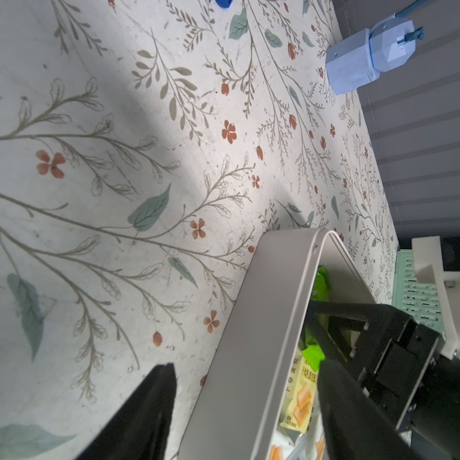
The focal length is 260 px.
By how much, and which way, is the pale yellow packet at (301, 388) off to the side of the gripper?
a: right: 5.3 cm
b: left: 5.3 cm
a
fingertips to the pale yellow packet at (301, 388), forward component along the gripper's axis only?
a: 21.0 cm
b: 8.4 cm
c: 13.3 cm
b
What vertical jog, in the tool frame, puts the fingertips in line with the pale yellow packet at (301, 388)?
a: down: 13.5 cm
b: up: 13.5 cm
a
